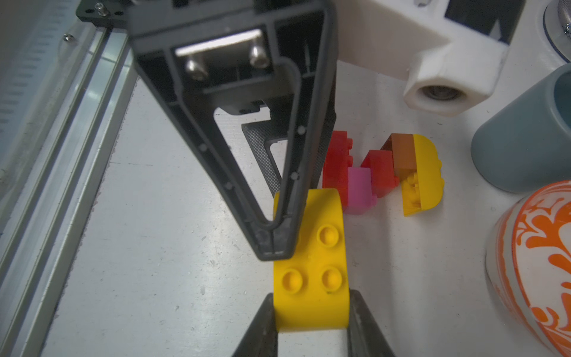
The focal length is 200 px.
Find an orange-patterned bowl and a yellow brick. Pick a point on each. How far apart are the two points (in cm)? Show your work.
Orange-patterned bowl: pixel (528, 248), depth ≈ 13.2 cm
Yellow brick: pixel (310, 277), depth ≈ 8.5 cm
Gap across the image ≈ 14.8 cm
Depth gap = 13.2 - 8.5 = 4.7 cm
Distance = √(gap across the image² + depth gap²) = √(14.8² + 4.7²) = 15.5 cm
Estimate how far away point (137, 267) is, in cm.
17.4
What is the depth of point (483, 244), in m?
0.184
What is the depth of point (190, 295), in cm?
16.9
